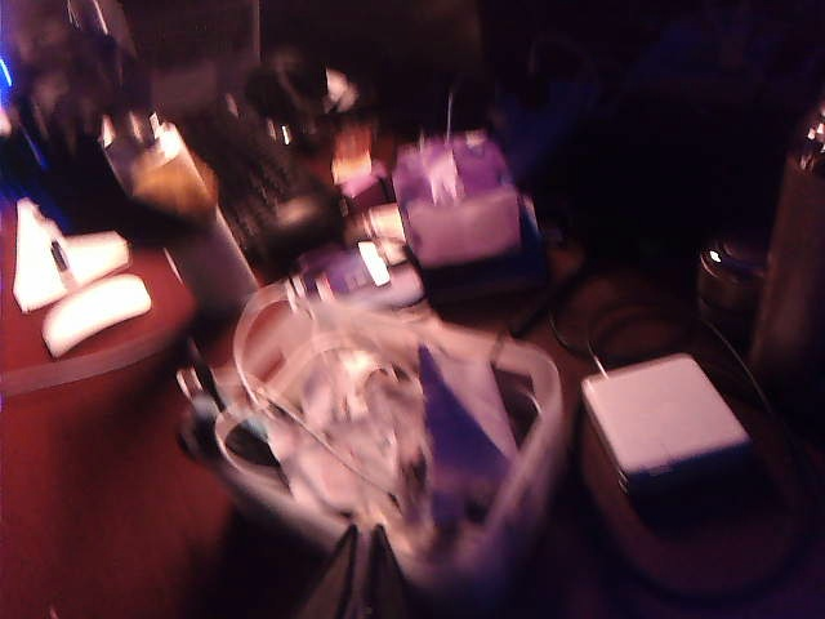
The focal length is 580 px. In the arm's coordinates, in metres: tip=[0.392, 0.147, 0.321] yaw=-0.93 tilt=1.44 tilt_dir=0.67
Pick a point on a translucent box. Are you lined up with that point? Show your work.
Translucent box: at (387, 426)
Where the gripper would land if it went straight down: below the picture
Error right in the picture ≈ -0.052 m
Error up in the picture ≈ 0.184 m
Picture right, in the arm's axes = (cos(yaw), sin(yaw)) = (cos(-0.93), sin(-0.93)) = (0.598, -0.802)
Picture up, in the arm's axes = (-sin(yaw), cos(yaw)) = (0.802, 0.598)
Move = error right × picture right + error up × picture up = -0.052 × (0.598, -0.802) + 0.184 × (0.802, 0.598) = (0.116, 0.152) m
New position = tip + move = (0.392, 0.147) + (0.116, 0.152) = (0.508, 0.299) m
Distance to move = √(0.116² + 0.152²) = 0.191 m
Lined up (within 0.02 m)? 0.191 ≥ 0.02, so no
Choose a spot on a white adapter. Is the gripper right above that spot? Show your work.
White adapter: at (664, 426)
Where the gripper would land if it went straight down: below the picture
Error right in the picture ≈ 0.117 m
Error up in the picture ≈ 0.195 m
Picture right, in the arm's axes = (cos(yaw), sin(yaw)) = (cos(-0.93), sin(-0.93)) = (0.598, -0.802)
Picture up, in the arm's axes = (-sin(yaw), cos(yaw)) = (0.802, 0.598)
Move = error right × picture right + error up × picture up = 0.117 × (0.598, -0.802) + 0.195 × (0.802, 0.598) = (0.226, 0.023) m
New position = tip + move = (0.392, 0.147) + (0.226, 0.023) = (0.618, 0.170) m
Distance to move = √(0.226² + 0.023²) = 0.227 m
Lined up (within 0.02 m)? 0.227 ≥ 0.02, so no
